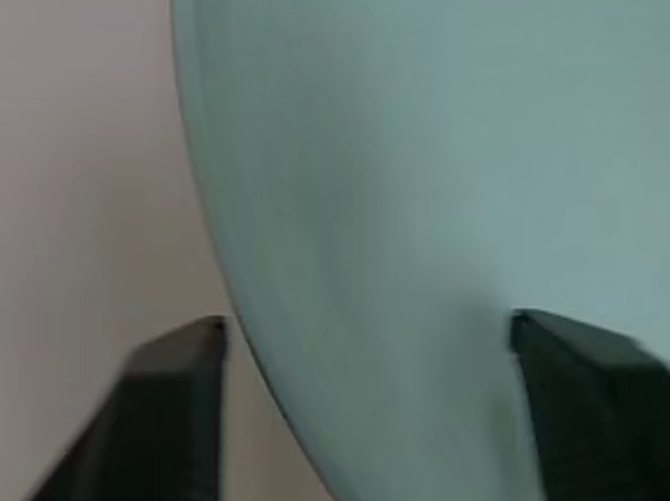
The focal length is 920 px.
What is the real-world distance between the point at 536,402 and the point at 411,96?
0.042m

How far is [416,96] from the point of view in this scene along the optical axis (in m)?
0.114

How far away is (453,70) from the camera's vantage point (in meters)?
0.118

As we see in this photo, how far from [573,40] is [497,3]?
0.48 inches

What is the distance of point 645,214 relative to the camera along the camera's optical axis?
0.406ft

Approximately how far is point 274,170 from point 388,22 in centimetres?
2.6

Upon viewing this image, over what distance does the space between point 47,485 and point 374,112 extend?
63 mm

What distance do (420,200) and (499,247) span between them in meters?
0.012

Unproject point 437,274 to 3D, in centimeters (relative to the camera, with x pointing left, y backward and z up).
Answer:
(-1.2, -11.0, -0.3)

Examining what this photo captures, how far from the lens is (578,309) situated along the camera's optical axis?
118 millimetres

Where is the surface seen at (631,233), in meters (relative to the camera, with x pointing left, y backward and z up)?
(-0.039, -0.123, 0.002)

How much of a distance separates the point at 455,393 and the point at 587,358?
0.025 meters

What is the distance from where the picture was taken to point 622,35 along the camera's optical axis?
133 mm

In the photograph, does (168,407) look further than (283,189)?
No

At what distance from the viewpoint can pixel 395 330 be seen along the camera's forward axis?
0.377 ft

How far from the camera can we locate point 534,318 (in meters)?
0.096

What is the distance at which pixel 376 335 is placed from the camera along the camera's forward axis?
11.5 centimetres

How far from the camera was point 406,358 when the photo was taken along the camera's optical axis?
11.6cm

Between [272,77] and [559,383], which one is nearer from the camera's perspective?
[559,383]

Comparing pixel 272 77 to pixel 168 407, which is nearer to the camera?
pixel 168 407

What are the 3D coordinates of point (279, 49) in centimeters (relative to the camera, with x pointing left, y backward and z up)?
(0.7, -11.5, 2.5)
